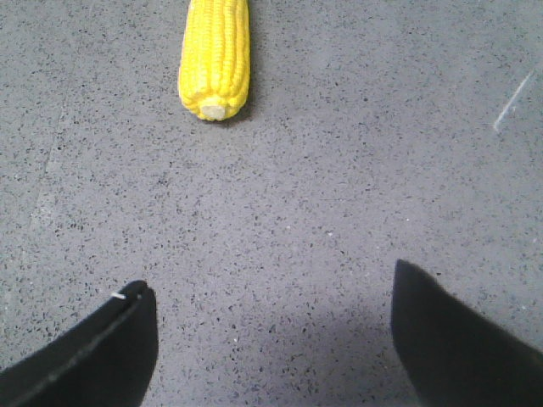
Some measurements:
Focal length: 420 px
Which would the camera see as farther away: point 70,113 or point 296,322?
It would be point 70,113.
depth from camera for point 480,129
Looks like 32.0 cm.
I wonder if point 282,80 is further away from the camera than point 69,192.
yes
Estimate how far from the lens point 137,214 is.
Its depth is about 28.5 cm.
Depth of point 444,122 from the viewer?
About 32.3 cm from the camera.
